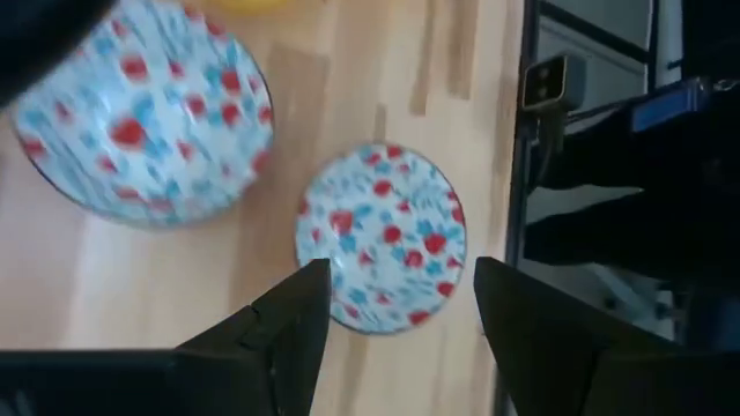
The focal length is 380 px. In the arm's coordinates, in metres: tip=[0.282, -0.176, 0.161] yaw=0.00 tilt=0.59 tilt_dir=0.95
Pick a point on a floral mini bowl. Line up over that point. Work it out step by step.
Floral mini bowl: at (145, 119)
Where the gripper would land: (300, 264)
Offset right in the image ~ -0.102 m
Offset up in the image ~ 0.091 m
Image right, in the arm's axes = (cos(yaw), sin(yaw)) = (cos(0.00), sin(0.00)) = (1.000, 0.000)
Image up, in the arm's axes = (-sin(yaw), cos(yaw)) = (0.000, 1.000)
Move = offset right * image right + offset up * image up = -0.102 * (1.000, 0.000) + 0.091 * (0.000, 1.000) = (-0.102, 0.091) m
New position = tip + move = (0.282, -0.176) + (-0.102, 0.091) = (0.180, -0.085) m
Distance to move = sqrt((-0.102)**2 + 0.091**2) = 0.137 m
Already lined up (within 0.02 m)? 0.137 >= 0.02, so no
